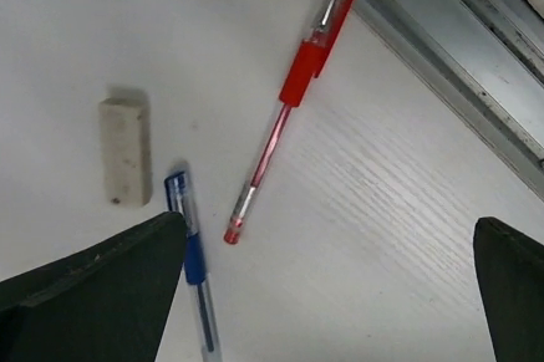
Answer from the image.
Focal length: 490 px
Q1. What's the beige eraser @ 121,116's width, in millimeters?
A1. roughly 22 millimeters

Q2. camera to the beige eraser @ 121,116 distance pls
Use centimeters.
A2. Its depth is about 22.8 centimeters.

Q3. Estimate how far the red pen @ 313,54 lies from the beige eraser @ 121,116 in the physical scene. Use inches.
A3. Around 3.8 inches.

